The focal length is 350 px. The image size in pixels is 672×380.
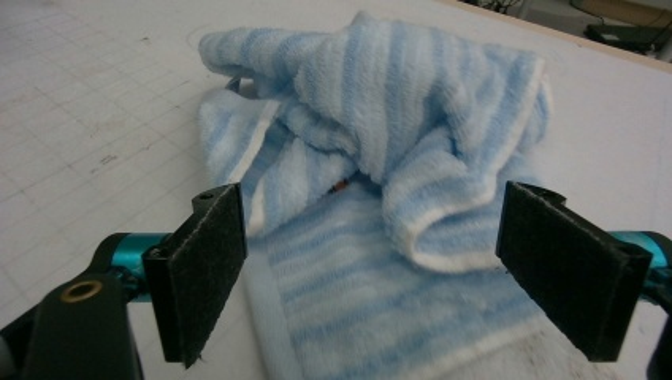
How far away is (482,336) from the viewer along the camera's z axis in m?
0.137

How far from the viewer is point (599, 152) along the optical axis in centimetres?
21.3

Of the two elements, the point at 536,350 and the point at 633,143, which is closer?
the point at 536,350

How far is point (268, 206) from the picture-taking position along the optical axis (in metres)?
0.155

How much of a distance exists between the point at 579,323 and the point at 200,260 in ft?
0.266

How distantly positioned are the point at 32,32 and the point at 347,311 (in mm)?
346

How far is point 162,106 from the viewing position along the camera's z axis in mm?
226

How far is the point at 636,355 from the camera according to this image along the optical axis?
13.4cm

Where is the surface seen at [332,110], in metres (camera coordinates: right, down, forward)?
(-0.002, -0.035, 0.152)

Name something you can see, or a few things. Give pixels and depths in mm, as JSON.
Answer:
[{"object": "towel", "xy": [381, 159], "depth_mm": 155}]

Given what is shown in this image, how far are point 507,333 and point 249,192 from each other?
128 millimetres

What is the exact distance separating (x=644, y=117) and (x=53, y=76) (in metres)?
0.418

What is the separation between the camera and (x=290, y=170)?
162 millimetres

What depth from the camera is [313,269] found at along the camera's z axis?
0.153 m

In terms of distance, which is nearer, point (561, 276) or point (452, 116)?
point (561, 276)

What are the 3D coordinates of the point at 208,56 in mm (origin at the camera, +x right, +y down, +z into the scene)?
(-71, -75, 193)

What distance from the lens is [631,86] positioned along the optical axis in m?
0.266

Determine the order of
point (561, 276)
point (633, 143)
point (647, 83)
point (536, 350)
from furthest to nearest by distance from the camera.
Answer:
point (647, 83) → point (633, 143) → point (536, 350) → point (561, 276)
